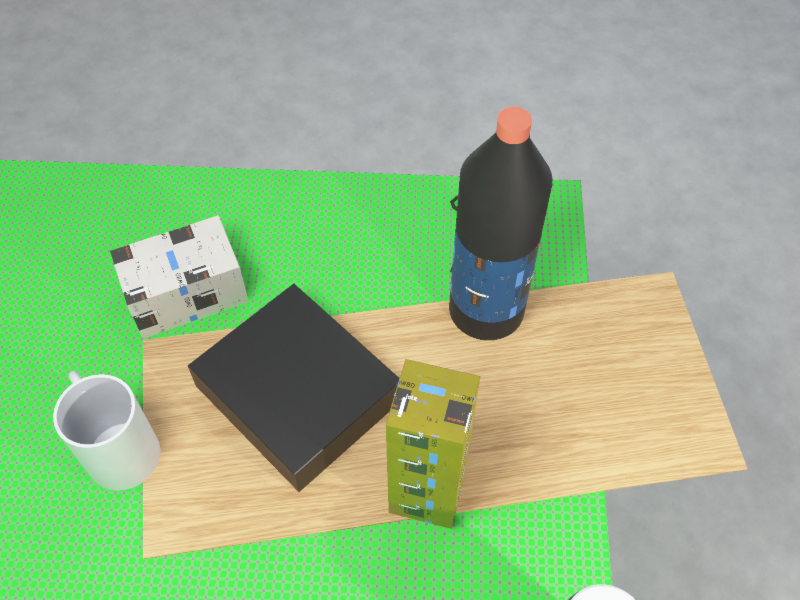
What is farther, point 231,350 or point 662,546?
point 662,546

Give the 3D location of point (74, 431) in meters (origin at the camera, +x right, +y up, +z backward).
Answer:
(-0.327, -0.132, -0.916)

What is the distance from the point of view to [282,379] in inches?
37.61

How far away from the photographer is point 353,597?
34.86 inches

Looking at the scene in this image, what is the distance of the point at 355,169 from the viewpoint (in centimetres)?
214.9

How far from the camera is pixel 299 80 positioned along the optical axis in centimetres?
230.7

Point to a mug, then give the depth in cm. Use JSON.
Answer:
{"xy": [99, 421], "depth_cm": 95.4}

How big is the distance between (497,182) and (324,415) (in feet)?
0.98

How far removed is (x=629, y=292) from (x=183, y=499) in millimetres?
553

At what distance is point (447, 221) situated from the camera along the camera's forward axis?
1133mm

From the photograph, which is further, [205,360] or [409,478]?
[205,360]

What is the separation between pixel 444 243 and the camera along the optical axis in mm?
1114

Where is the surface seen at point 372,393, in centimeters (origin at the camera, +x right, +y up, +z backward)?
(-2.9, -9.7, -94.7)

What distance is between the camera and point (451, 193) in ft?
3.79

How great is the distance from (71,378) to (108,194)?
0.33 meters

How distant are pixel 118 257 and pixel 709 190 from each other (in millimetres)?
1520

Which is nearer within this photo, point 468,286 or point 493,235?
point 493,235

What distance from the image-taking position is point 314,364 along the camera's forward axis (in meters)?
0.96
